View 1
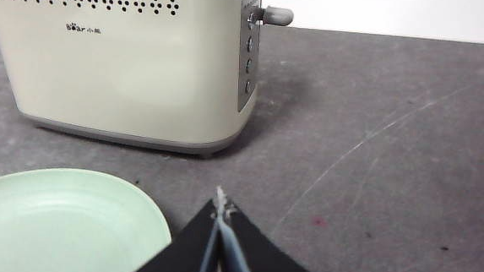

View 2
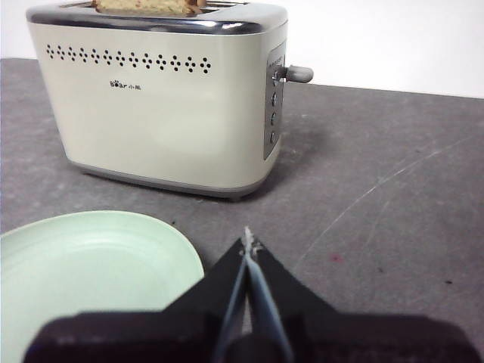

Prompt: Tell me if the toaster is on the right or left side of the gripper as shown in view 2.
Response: left

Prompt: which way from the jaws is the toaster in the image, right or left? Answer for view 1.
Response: left

